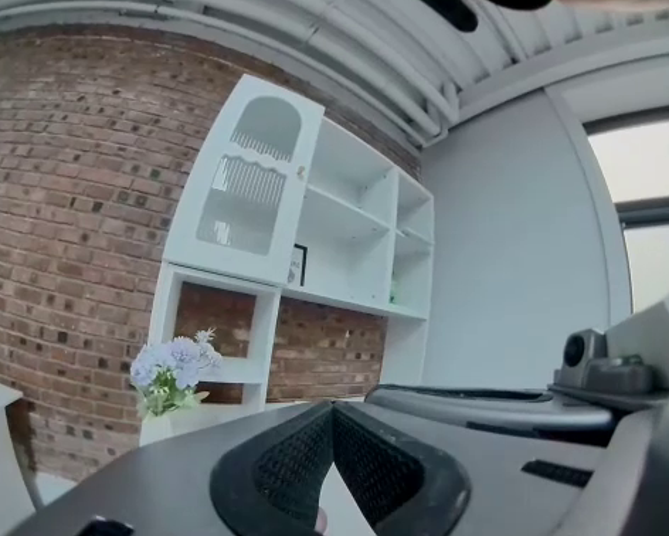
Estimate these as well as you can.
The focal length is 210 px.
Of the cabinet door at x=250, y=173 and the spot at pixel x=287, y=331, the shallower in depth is the cabinet door at x=250, y=173.
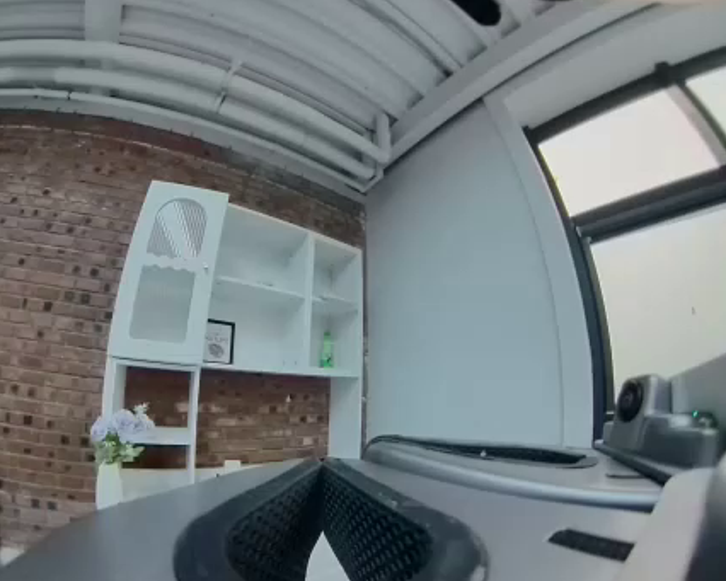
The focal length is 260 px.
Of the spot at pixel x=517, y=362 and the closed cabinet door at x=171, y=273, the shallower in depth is the closed cabinet door at x=171, y=273.
